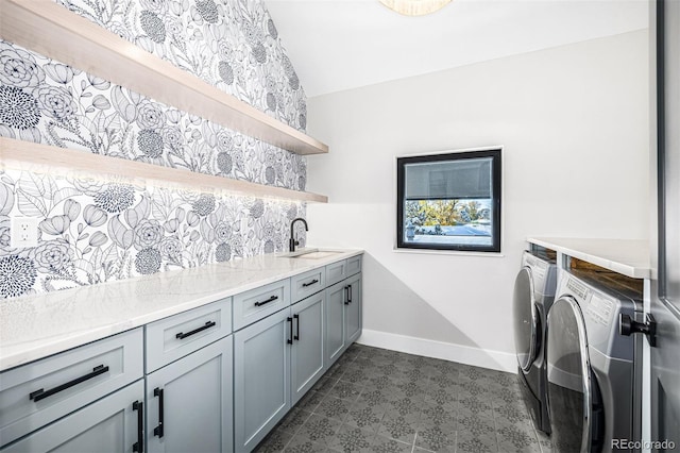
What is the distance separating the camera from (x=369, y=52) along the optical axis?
2.62 meters

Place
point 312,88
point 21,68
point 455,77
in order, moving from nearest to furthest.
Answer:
point 21,68, point 455,77, point 312,88

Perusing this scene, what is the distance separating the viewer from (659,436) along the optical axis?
2.49 feet

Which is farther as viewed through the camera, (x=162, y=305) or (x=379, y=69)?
(x=379, y=69)

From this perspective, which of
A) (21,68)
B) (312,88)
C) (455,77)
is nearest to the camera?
(21,68)

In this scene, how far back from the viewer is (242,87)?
230 centimetres

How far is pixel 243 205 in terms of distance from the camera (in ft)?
7.57

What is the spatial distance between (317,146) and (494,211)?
5.39 feet

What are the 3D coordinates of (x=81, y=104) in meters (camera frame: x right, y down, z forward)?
(-1.17, -0.55, 1.34)

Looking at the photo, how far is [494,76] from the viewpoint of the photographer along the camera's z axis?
7.91ft

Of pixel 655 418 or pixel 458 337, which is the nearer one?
pixel 655 418

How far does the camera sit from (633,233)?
205cm

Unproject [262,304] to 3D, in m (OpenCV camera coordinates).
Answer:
(-0.39, 0.40, 1.51)

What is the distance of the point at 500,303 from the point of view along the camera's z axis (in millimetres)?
2385

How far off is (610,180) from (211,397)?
2795 millimetres

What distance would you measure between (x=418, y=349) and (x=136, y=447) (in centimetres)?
223

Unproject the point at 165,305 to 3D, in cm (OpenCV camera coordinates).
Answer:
(-62, 28, 105)

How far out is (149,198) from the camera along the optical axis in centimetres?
163

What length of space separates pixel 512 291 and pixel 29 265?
288 centimetres

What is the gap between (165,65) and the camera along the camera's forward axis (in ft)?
4.59

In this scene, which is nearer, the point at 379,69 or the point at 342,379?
the point at 342,379

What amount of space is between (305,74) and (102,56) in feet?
6.62

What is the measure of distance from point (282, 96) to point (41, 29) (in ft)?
6.08
